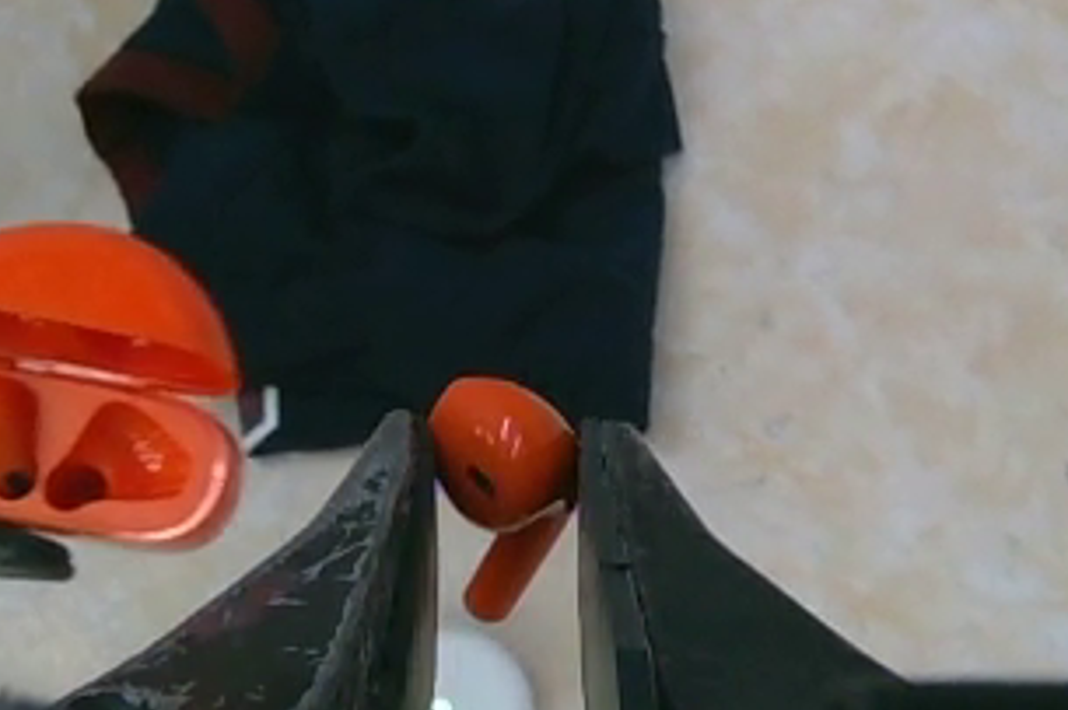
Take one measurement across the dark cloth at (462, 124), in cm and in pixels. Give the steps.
Real size ≈ 20.7 cm
Edge pixels: (95, 150), (675, 110)
Apparent size = √((675 − 95)² + (150 − 110)²) = 581 px
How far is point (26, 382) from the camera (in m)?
0.188
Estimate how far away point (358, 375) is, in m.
0.423
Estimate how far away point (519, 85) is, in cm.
43.3
